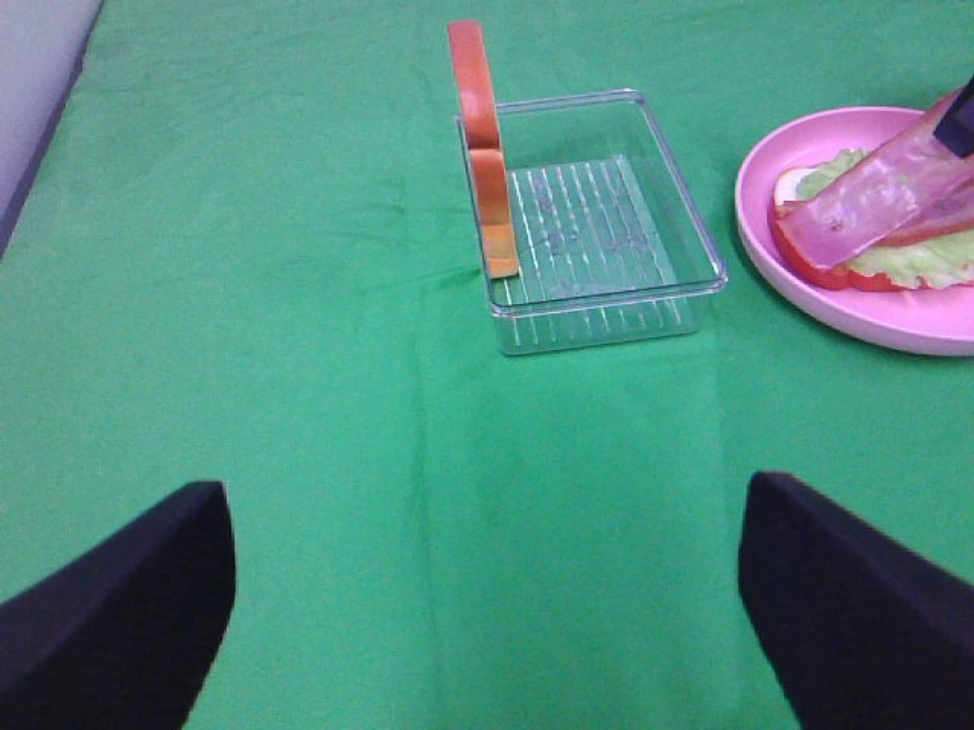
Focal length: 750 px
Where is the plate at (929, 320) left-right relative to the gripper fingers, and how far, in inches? 10.4 to the right
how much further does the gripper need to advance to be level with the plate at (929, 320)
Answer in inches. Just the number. 12.2
